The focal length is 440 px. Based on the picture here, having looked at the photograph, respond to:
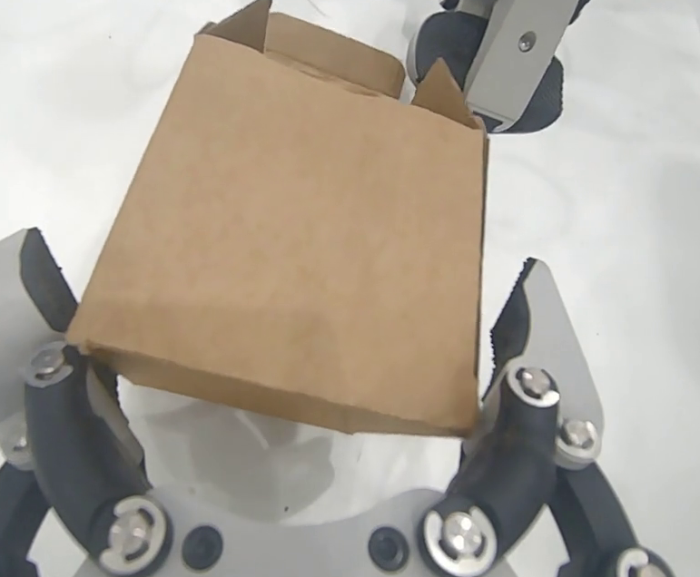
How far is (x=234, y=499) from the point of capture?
0.481 ft

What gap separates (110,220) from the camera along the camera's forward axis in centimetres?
15.8

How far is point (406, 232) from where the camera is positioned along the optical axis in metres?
0.104

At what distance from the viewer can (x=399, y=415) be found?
90mm

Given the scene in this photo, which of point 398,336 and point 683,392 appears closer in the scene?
point 398,336

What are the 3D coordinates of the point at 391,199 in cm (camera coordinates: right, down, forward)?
(1.0, -2.2, 10.5)

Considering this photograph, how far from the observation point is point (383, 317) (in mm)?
95

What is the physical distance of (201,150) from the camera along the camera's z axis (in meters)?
0.092

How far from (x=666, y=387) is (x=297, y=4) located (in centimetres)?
27.2

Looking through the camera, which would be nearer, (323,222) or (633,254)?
(323,222)

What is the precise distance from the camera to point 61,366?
72 millimetres

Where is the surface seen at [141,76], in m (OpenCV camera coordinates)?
(-0.094, -0.096, 0.179)

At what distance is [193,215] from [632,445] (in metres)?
0.213

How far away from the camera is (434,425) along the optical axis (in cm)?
9.2

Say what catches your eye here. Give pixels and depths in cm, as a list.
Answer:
- carton (300,229): 9.4 cm

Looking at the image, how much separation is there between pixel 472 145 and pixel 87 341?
10.5 cm

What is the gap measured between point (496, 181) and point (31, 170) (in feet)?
0.703

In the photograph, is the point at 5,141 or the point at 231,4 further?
the point at 231,4
